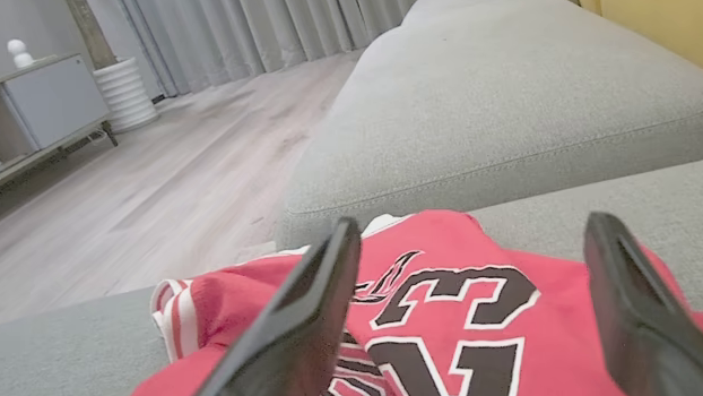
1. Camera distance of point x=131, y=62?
3.31 m
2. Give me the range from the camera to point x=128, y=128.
3.34 m
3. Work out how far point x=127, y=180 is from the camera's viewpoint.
2.38 m
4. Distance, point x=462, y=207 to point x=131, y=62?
3.12 m
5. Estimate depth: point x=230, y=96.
3.44 m
